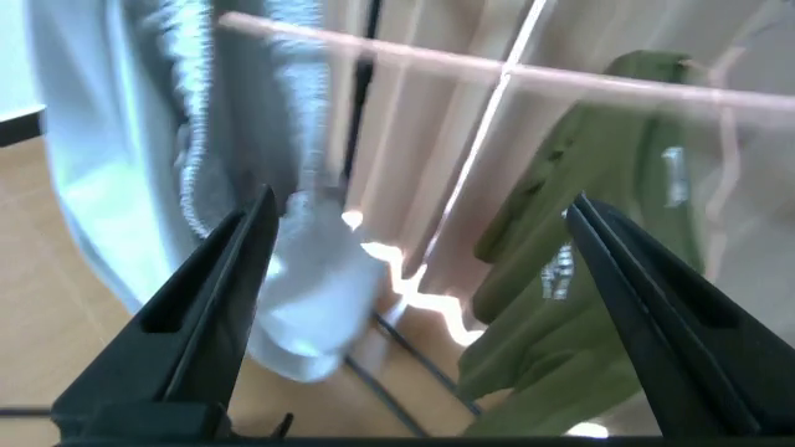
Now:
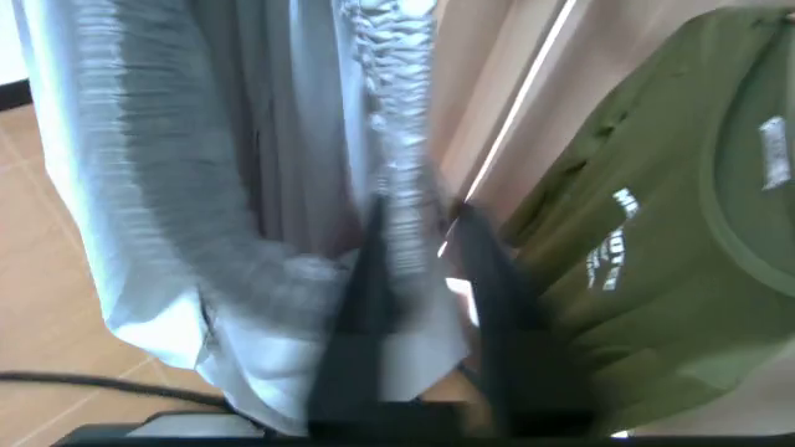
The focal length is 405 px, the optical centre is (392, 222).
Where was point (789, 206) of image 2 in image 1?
[685, 222]
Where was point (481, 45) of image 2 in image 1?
[446, 79]
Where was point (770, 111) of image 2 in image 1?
[672, 141]
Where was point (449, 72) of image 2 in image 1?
[420, 103]
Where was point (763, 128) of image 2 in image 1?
[663, 156]
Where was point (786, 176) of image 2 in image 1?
[683, 197]
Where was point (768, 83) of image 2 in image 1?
[670, 118]
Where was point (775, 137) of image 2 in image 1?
[676, 163]
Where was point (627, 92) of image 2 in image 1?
[571, 121]
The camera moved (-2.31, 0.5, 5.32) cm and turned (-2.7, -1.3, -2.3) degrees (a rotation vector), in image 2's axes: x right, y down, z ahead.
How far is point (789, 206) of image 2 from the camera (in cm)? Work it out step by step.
In image 1: (685, 222)
Lens distortion: too large to triangulate
Depth by eye ≈ 28.7 cm
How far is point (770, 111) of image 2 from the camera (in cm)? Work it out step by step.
In image 1: (672, 141)
Lens distortion: too large to triangulate
Depth by eye ≈ 32.4 cm
